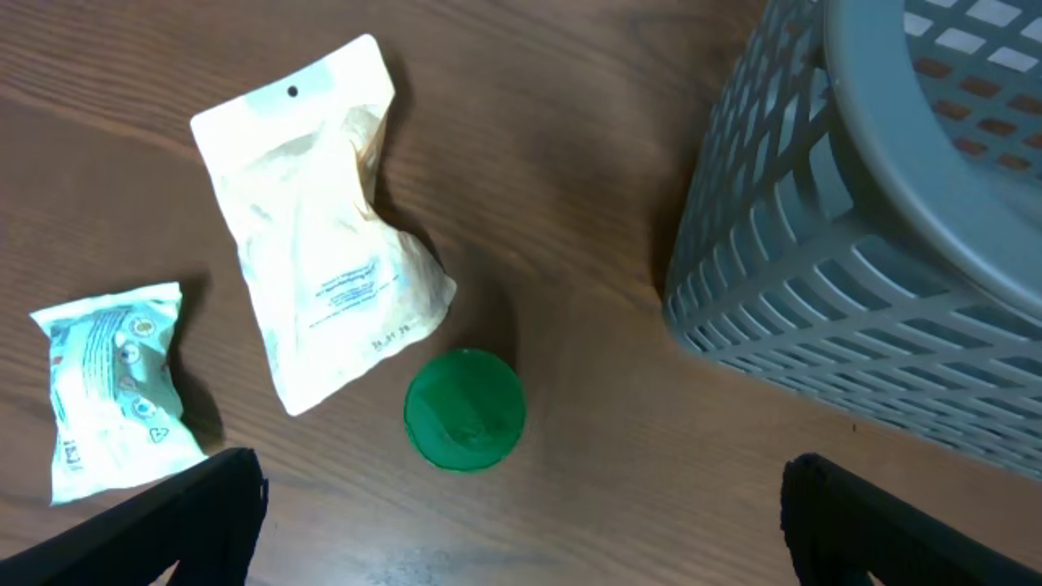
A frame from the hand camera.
Trimming one side off the image so that the white pouch seen at (124, 446) stays in, which side goes, the left or right?
Right
In standard image coordinates, where y grows downward, which of the green plastic lid or the crinkled cream paper pouch seen at (352, 290) has the larger y value?
The green plastic lid
Filling the blank in 'the white pouch seen at (124, 446) is to the ___ of the green plastic lid', which word makes it false, left or right?
Right
To get the crinkled cream paper pouch seen at (352, 290) out of the picture by the longest sideways route, do I slide it right or left?
Right
If you swept your gaze across the photo from one side edge to the other, which edge, left or right, should you start from to reach the crinkled cream paper pouch seen at (352, 290) as early as possible?
Left
